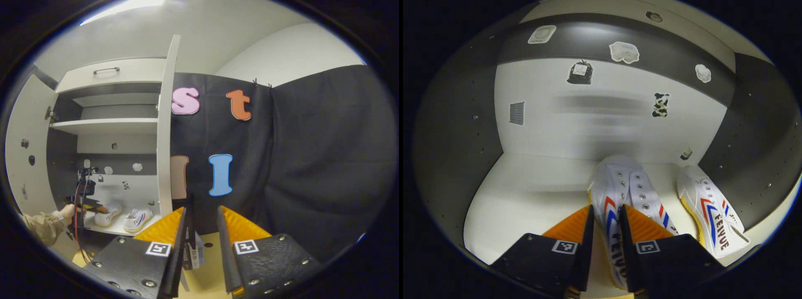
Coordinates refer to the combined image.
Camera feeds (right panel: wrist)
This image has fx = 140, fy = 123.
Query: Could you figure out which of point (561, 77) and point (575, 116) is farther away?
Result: Point (575, 116).
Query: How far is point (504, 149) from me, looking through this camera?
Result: 8.9 inches.
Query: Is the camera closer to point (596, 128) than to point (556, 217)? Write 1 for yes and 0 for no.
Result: 0
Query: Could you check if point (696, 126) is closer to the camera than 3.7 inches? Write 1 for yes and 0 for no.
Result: 0
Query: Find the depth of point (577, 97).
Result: 7.3 inches.
